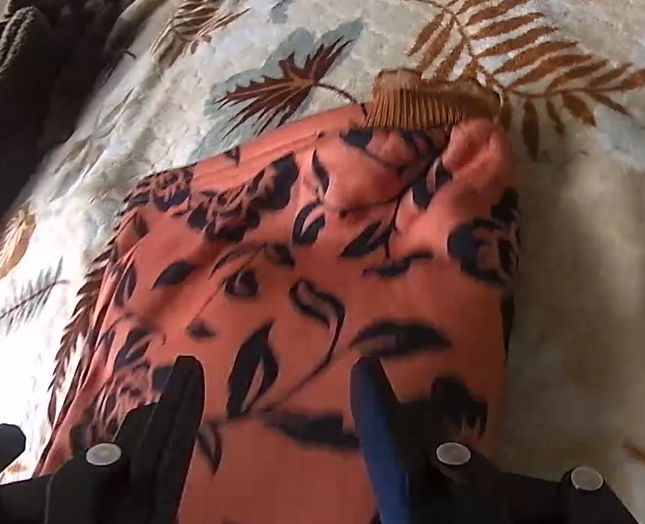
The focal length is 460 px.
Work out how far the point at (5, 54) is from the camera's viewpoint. 50.9 centimetres.
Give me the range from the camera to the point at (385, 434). 8.4 centimetres.
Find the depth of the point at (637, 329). 14.9 centimetres.
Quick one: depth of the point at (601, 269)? 16.6 centimetres.
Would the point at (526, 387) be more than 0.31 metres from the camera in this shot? No.
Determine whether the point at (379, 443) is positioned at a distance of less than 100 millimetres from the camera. Yes.
